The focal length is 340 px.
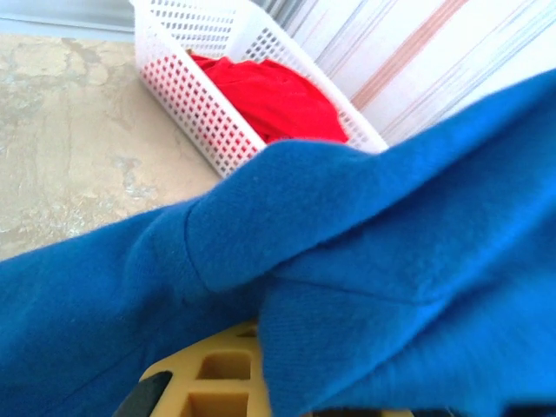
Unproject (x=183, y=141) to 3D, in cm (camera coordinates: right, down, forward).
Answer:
(-11.5, -8.2, 42.8)

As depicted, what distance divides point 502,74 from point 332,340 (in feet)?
1.991

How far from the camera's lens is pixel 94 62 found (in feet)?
1.365

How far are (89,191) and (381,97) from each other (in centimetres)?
51.1

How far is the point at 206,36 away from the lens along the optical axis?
0.512m

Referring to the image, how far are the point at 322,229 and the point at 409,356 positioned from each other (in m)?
0.024

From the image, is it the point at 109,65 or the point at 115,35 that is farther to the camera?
the point at 115,35

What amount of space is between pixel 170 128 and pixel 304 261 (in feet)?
1.327

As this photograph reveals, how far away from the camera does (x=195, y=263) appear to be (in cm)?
7.4

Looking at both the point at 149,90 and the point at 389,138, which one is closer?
the point at 149,90

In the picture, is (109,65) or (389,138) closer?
(109,65)

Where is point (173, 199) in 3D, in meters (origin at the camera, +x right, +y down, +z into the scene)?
(-0.110, -0.008, 0.367)

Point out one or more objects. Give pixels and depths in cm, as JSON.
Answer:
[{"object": "basket", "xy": [187, 86], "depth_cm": 37.2}, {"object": "blue fabric", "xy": [365, 260], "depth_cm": 5.8}]

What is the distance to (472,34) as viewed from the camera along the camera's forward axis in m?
0.515

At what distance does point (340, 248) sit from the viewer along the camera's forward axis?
6.1 cm

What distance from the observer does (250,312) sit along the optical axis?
8.0 cm

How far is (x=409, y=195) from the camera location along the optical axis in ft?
0.198

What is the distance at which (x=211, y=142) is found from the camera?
39.4cm
